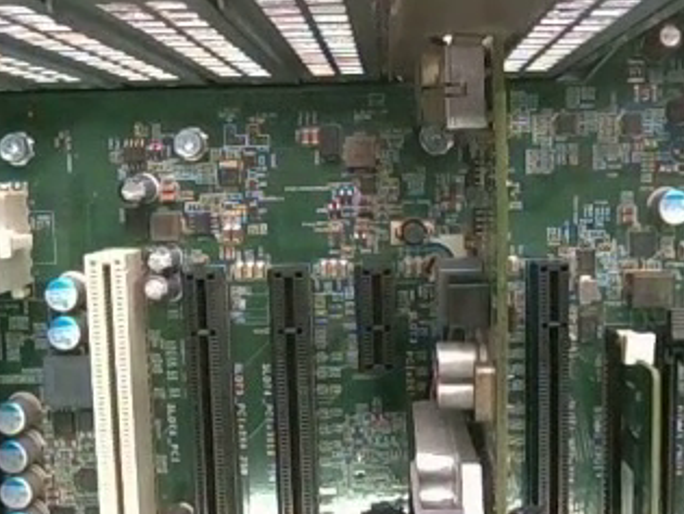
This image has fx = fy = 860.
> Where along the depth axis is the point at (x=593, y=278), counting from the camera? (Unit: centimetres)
roughly 20.3 centimetres
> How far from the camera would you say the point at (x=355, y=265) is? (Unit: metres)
roughly 0.206 metres
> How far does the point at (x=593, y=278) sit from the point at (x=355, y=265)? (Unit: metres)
roughly 0.058 metres
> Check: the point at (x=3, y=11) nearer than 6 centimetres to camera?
no
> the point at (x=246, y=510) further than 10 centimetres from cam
yes
